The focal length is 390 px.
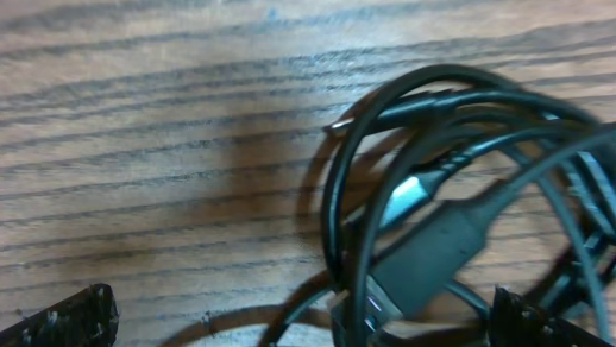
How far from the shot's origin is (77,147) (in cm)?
11.3

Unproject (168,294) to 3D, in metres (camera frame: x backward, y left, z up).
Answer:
(-0.119, 0.043, -0.037)

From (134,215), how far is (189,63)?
0.158 feet

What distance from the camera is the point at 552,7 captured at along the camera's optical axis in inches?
4.78

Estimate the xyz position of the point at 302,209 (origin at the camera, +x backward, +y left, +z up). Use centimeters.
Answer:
(-12.0, 0.2, -1.1)

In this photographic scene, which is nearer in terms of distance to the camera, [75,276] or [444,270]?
[444,270]

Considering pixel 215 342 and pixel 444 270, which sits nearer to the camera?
pixel 444 270

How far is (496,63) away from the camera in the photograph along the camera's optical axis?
12.2cm

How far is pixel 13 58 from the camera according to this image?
0.109 metres

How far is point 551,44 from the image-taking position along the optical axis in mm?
123

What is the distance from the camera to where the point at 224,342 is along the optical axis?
4.80 inches

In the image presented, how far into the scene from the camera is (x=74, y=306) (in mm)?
79

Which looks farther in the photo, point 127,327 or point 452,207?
point 127,327

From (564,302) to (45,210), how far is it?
168mm

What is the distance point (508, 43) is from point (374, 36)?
4.4 cm

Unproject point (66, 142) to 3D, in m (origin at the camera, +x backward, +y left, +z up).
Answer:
(-0.112, 0.071, 0.009)

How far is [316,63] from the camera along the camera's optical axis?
11.6 centimetres

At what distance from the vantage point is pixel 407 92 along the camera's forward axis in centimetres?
11.7

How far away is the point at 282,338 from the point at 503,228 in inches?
3.17

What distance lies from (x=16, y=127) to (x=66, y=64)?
23 millimetres
